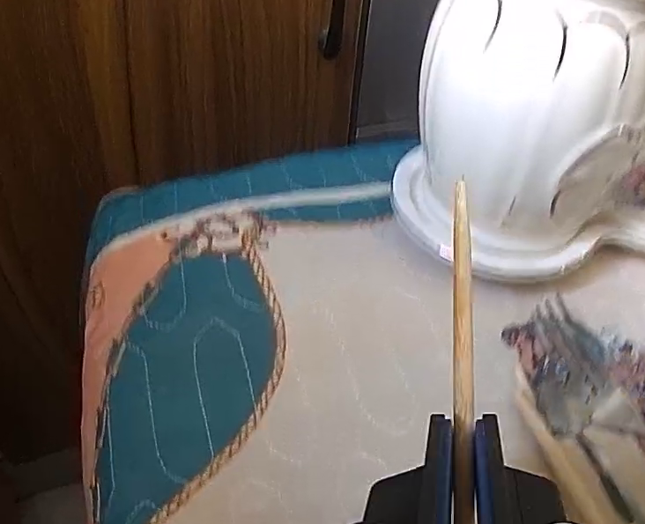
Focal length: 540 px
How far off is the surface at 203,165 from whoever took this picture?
approx. 0.439 m
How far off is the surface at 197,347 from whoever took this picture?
approx. 0.205 m
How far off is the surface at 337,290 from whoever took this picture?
approx. 0.227 m
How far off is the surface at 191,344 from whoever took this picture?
approx. 0.205 m
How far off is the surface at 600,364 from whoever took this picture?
approx. 0.202 m
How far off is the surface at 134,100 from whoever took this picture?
approx. 0.377 m
